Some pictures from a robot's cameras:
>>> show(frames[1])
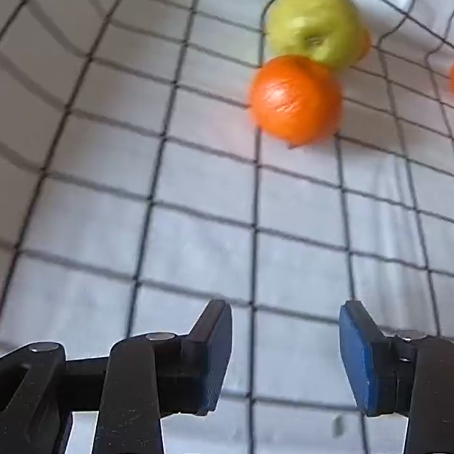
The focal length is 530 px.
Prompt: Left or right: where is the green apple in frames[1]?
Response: right

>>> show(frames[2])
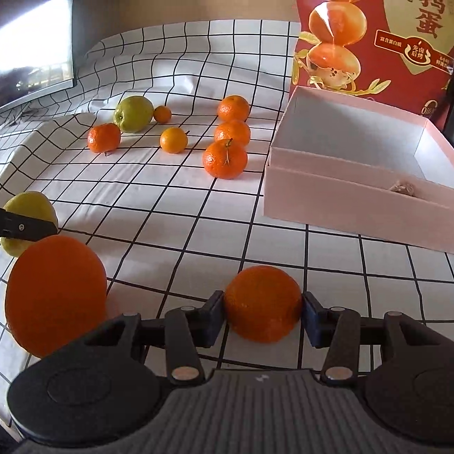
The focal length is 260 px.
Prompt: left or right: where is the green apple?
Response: left

